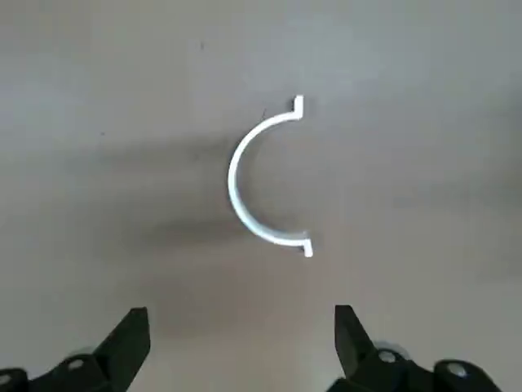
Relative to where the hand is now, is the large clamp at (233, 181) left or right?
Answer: left
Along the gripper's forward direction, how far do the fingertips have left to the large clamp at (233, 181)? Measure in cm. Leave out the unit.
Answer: 23
